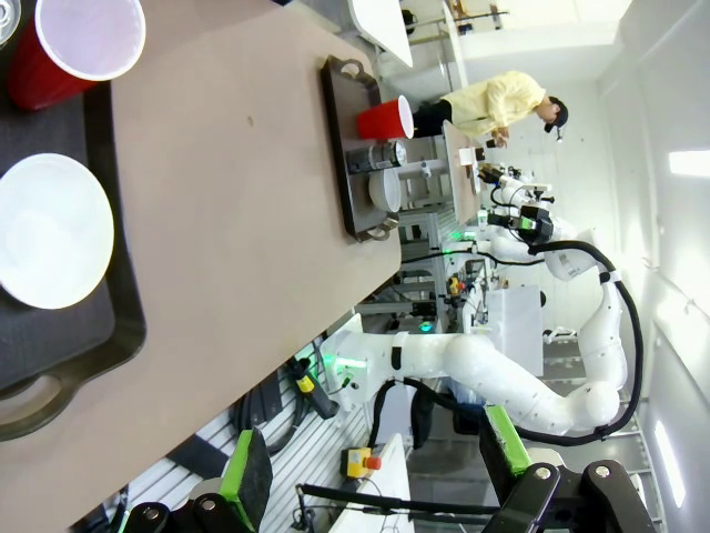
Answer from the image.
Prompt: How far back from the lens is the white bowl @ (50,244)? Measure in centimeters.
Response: ~27.4 centimeters

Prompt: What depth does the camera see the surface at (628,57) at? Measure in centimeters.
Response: ~308.8 centimeters

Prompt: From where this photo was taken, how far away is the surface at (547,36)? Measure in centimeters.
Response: ~339.2 centimeters

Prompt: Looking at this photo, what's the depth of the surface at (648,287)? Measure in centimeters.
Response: ~335.5 centimeters

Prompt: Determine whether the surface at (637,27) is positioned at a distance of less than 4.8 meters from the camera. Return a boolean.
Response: True

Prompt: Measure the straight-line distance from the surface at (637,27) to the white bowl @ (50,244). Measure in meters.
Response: ~4.793 meters

